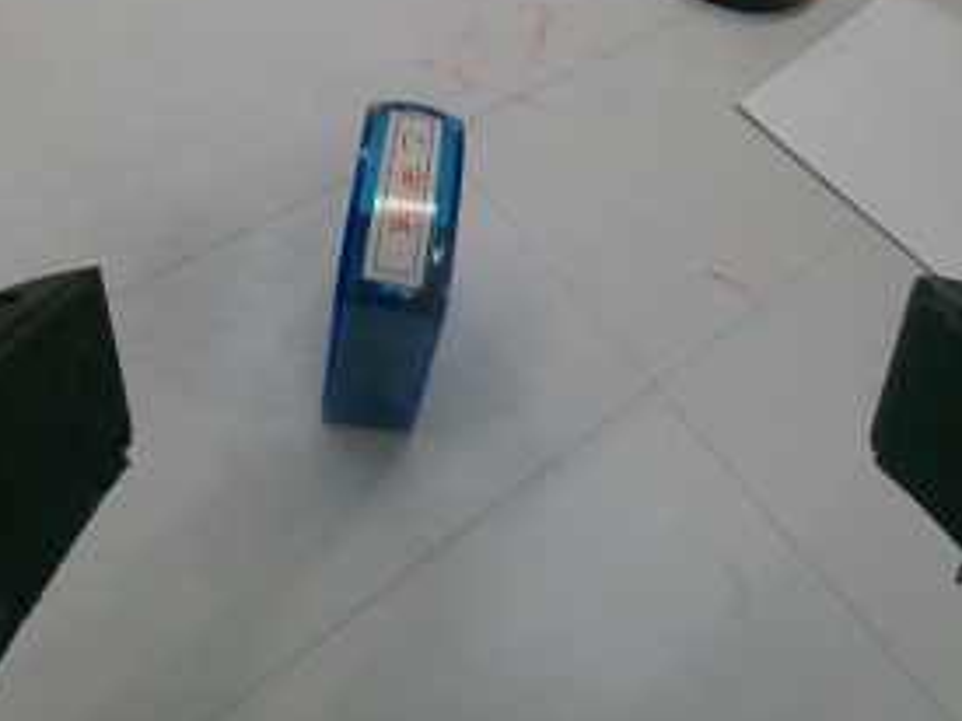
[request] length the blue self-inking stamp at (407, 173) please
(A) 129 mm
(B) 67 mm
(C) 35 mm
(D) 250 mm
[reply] B
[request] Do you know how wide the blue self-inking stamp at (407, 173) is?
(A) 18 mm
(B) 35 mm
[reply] A
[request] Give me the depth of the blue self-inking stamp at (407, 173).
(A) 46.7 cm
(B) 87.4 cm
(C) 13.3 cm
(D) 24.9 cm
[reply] C
